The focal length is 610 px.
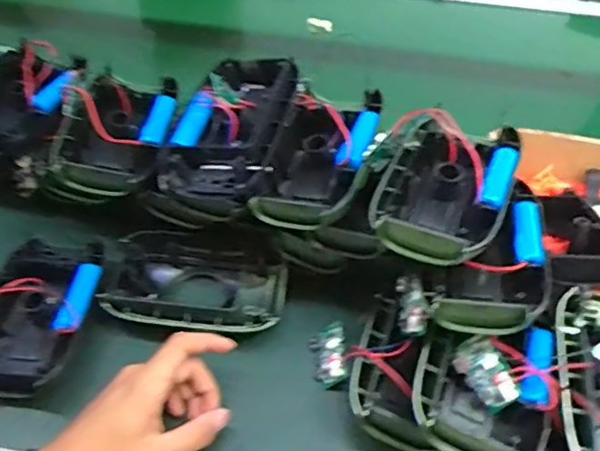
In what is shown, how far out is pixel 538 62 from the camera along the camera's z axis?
1170 millimetres

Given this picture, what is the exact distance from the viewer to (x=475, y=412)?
0.47 metres

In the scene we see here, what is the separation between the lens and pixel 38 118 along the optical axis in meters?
0.61

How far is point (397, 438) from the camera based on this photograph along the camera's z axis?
46.4cm

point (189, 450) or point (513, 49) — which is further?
point (513, 49)

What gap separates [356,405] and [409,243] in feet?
0.43

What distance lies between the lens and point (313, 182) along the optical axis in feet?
1.86

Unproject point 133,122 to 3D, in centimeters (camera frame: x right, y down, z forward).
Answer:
(-16.9, -10.4, 61.4)

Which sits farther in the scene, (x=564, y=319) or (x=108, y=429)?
(x=564, y=319)

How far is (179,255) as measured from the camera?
60.3 centimetres

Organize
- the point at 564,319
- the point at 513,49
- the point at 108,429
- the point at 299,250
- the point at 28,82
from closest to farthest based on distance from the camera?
the point at 108,429
the point at 564,319
the point at 299,250
the point at 28,82
the point at 513,49

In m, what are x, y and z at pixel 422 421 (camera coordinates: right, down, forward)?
(0.087, 0.140, 0.433)

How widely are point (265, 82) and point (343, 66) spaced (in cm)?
41.6

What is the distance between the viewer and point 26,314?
54.2 cm

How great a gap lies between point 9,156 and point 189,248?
0.729ft

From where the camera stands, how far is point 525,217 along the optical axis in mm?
500

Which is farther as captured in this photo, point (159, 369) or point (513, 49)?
point (513, 49)

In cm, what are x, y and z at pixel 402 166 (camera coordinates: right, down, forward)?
(8.8, -5.0, 52.0)

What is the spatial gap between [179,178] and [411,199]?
0.658ft

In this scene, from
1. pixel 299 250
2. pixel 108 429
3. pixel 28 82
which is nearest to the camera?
pixel 108 429

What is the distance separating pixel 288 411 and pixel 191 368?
0.09 m

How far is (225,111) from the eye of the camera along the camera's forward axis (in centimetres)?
52.7

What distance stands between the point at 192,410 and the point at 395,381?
0.17 m
